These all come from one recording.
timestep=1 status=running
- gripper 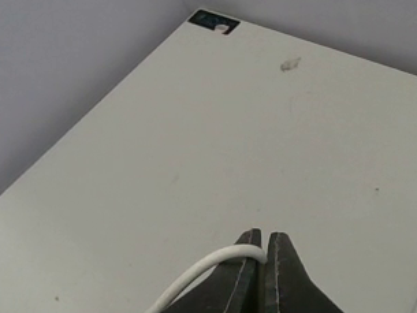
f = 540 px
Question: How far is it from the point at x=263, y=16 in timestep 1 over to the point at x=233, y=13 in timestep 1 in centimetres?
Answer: 7 cm

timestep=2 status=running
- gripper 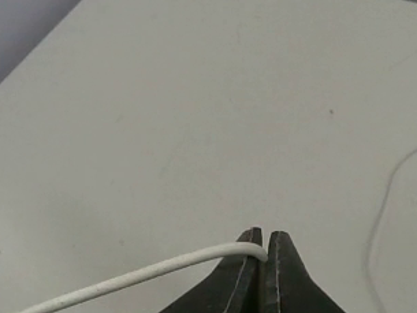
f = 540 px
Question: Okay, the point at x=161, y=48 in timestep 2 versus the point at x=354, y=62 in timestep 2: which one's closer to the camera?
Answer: The point at x=354, y=62 in timestep 2

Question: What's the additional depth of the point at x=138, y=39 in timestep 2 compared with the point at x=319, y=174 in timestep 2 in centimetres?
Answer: 25 cm

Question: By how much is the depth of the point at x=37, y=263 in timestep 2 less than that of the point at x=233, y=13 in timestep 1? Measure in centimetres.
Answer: 29 cm

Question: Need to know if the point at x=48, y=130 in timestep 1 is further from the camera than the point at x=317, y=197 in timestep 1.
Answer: Yes

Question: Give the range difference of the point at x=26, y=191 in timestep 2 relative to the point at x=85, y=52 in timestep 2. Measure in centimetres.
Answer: -11 cm

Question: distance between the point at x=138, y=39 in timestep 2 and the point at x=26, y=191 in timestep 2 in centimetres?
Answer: 25 cm

